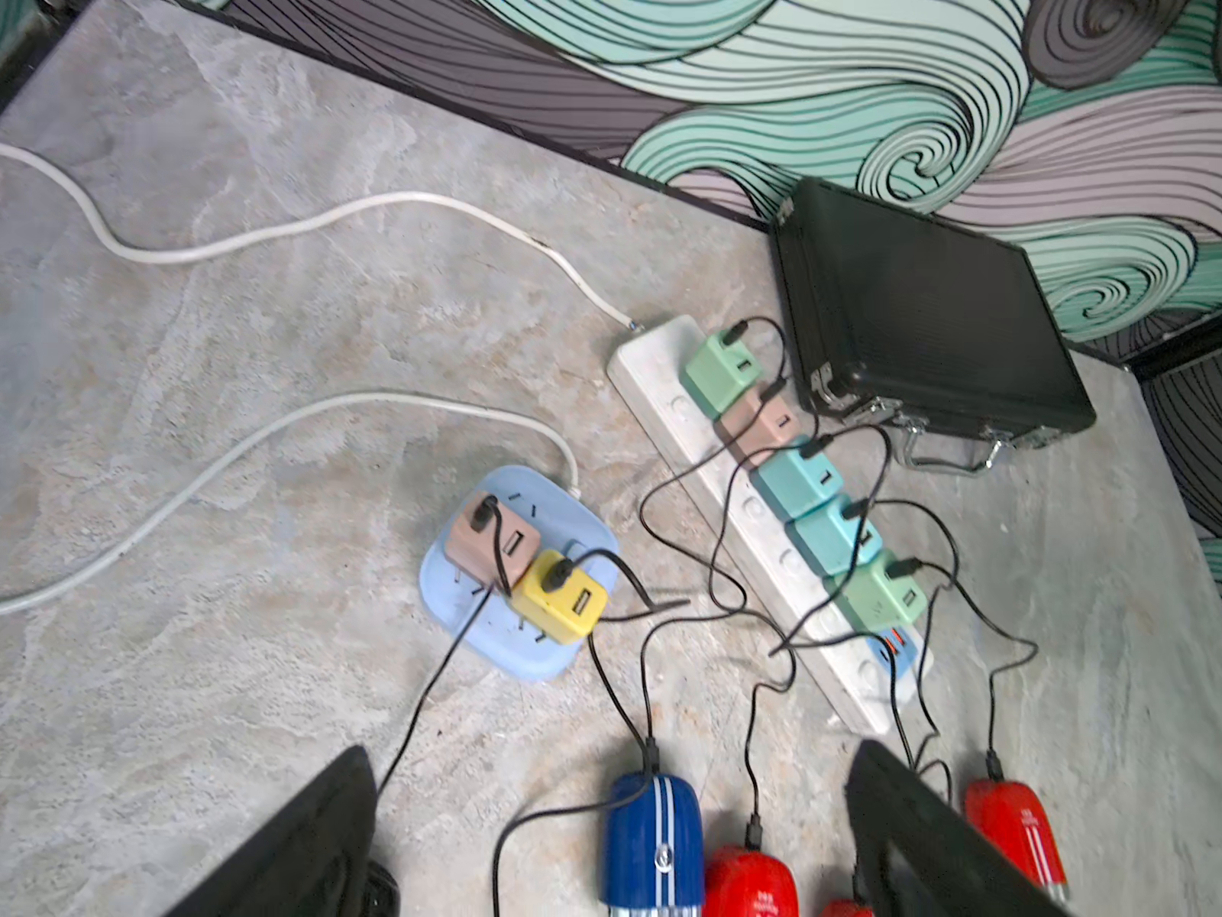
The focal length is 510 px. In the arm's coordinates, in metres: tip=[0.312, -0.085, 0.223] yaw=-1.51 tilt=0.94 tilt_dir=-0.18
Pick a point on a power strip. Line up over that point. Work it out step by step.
Power strip: pixel (848, 670)
Where the gripper would land: (487, 731)
Gap right in the picture ≈ 0.223 m
Gap up in the picture ≈ 0.032 m
Picture right, in the arm's axes = (cos(yaw), sin(yaw)) = (cos(-1.51), sin(-1.51)) = (0.061, -0.998)
Picture up, in the arm's axes = (-sin(yaw), cos(yaw)) = (0.998, 0.061)
Move = gap right * picture right + gap up * picture up = 0.223 * (0.061, -0.998) + 0.032 * (0.998, 0.061) = (0.046, -0.221) m
Goal = tip + move = (0.312, -0.085) + (0.046, -0.221) = (0.358, -0.306) m
Length of the move = sqrt(0.046^2 + (-0.221)^2) = 0.226 m
Lined up before moving (within 0.02 m)? 0.226 >= 0.02, so no
